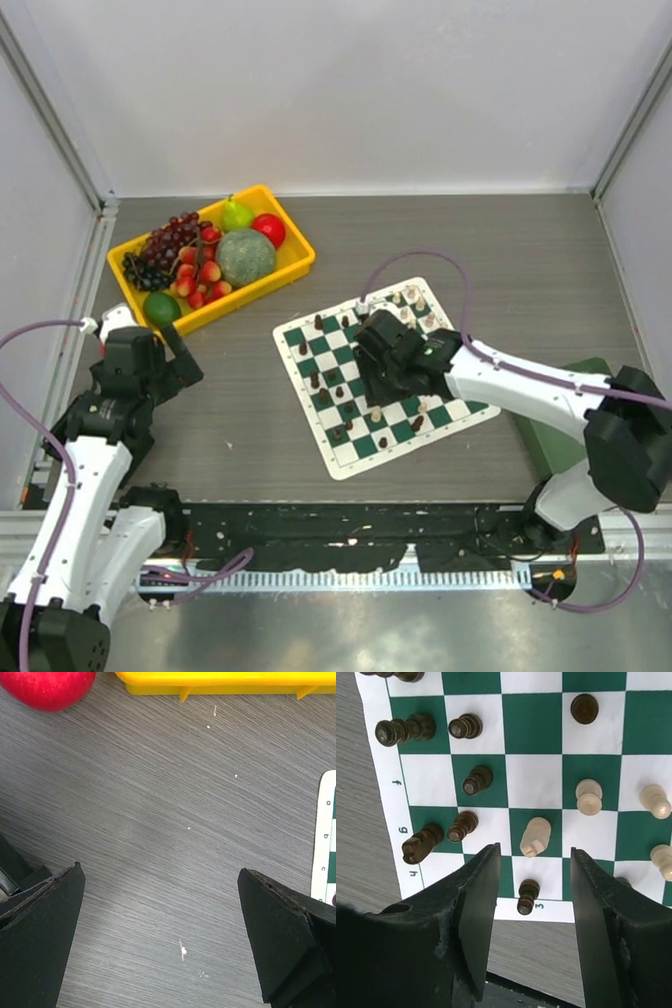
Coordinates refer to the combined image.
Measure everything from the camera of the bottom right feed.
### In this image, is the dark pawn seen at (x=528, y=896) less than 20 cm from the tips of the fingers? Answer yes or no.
yes

